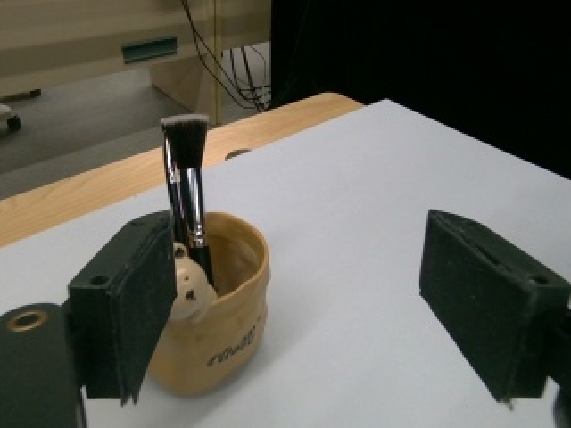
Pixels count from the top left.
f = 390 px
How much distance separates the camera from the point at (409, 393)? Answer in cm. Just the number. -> 24.0
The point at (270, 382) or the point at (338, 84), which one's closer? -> point at (270, 382)
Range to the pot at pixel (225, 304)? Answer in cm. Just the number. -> 18.9
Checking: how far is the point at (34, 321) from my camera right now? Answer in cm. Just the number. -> 6.3
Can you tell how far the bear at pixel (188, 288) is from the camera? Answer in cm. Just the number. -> 16.3
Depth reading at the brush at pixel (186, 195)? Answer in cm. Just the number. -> 21.3
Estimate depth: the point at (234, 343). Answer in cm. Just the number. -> 21.1
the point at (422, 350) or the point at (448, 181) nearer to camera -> point at (422, 350)
